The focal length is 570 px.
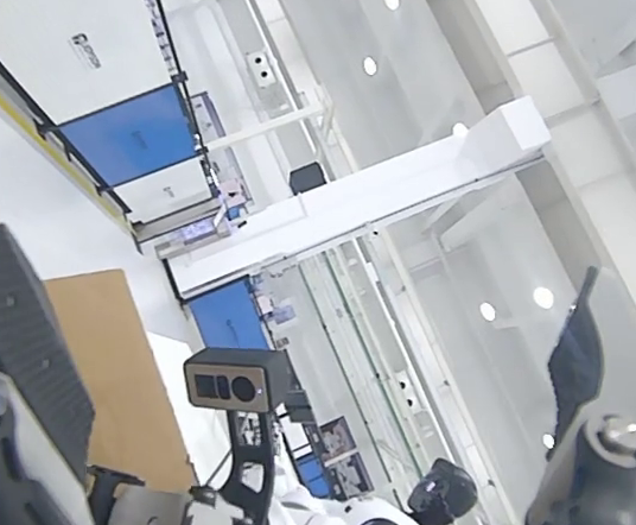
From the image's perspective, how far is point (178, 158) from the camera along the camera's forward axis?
199.43 inches

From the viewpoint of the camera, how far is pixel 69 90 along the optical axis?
3665 mm

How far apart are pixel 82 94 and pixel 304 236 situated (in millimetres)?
2822

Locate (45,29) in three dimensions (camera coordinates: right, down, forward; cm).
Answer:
(-153.7, -132.0, 307.7)

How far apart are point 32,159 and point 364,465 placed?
5451mm

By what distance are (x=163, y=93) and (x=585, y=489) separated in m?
4.320

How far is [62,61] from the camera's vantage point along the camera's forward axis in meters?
3.380

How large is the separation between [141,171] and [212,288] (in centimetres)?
190.1

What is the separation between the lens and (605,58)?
4.736 metres

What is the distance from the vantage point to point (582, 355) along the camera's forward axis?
4.12 inches

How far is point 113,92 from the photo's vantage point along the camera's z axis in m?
3.868

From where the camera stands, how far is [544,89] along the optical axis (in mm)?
4961

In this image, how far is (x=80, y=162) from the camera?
14.765 ft

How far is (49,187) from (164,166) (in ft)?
5.045

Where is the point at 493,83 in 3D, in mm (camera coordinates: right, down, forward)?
(1693, -1729, 5469)

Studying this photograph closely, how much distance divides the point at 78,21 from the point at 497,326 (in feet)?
18.283

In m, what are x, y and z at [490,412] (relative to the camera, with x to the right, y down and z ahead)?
(2.115, 1.836, 7.053)

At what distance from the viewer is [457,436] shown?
710.1 cm
